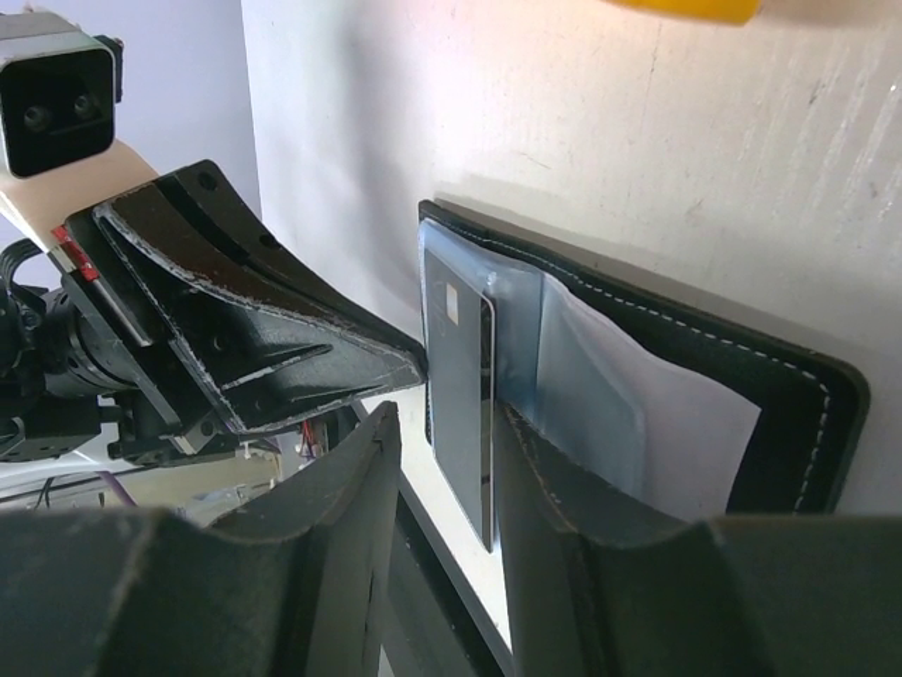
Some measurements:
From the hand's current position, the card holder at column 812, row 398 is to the right.
